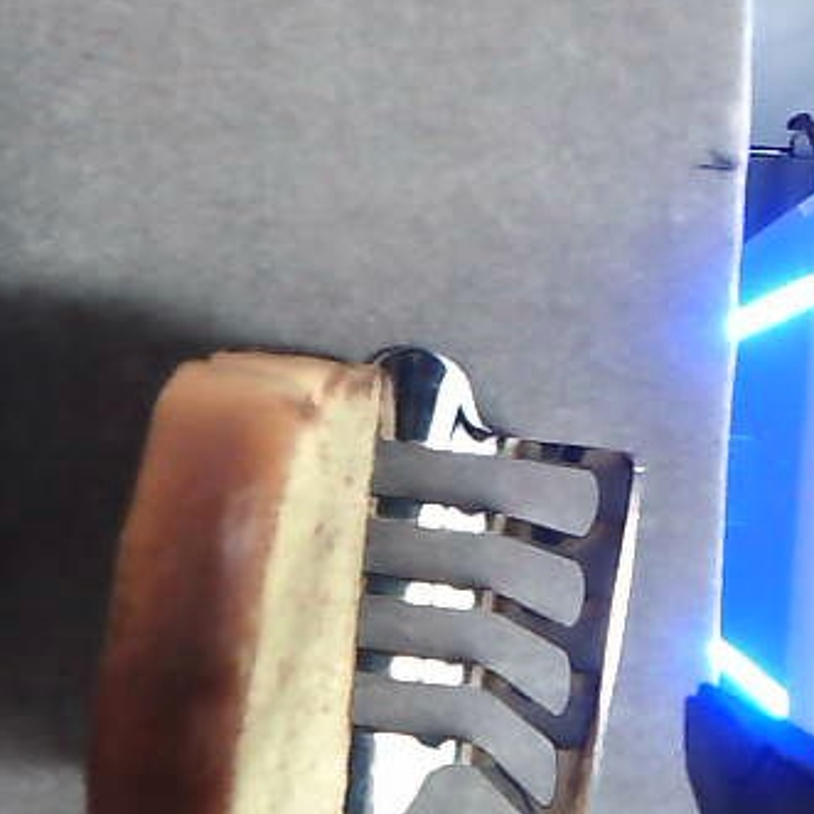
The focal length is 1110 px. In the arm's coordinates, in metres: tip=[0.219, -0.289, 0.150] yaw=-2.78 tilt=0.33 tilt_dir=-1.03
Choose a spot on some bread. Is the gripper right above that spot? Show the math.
Bread: at (222, 707)
Spot straight below the gripper: (332, 651)
Error right in the picture ≈ -0.011 m
Error up in the picture ≈ 0.003 m
Picture right, in the arm's axes = (cos(yaw), sin(yaw)) = (cos(-2.78), sin(-2.78)) = (-0.935, -0.354)
Picture up, in the arm's axes = (-sin(yaw), cos(yaw)) = (0.354, -0.935)
Move = error right × picture right + error up × picture up = -0.011 × (-0.935, -0.354) + 0.003 × (0.354, -0.935) = (0.011, 0.001) m
New position = tip + move = (0.219, -0.289) + (0.011, 0.001) = (0.230, -0.288) m
Length of the move = √(0.011² + 0.001²) = 0.011 m
Lined up (within 0.02 m)? 0.011 < 0.02, so yes
